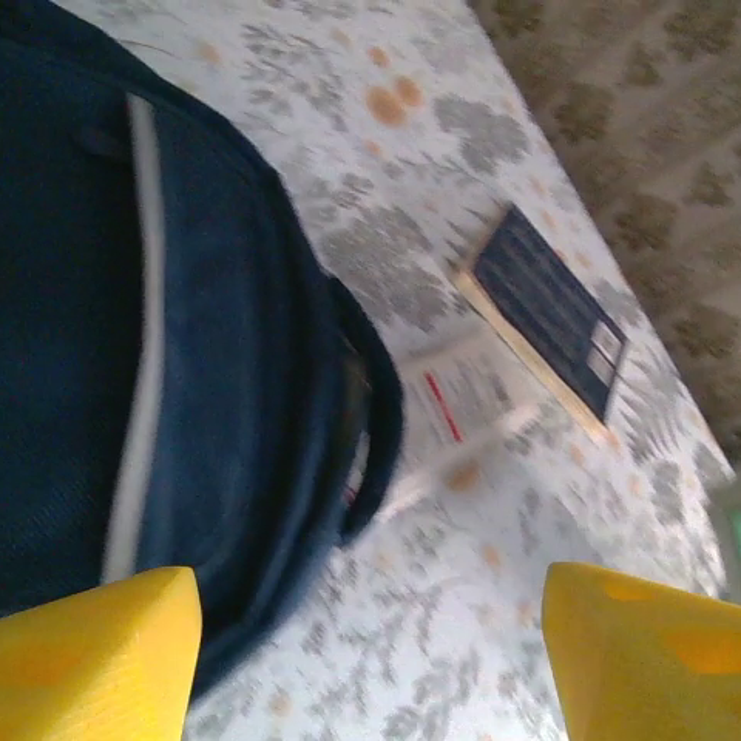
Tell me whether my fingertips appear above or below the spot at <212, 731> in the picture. above
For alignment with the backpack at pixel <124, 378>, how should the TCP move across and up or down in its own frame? 9.6 centimetres left / 3.5 centimetres down
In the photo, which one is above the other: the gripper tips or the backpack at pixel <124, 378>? the backpack at pixel <124, 378>
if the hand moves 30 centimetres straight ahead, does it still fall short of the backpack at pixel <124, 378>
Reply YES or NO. NO
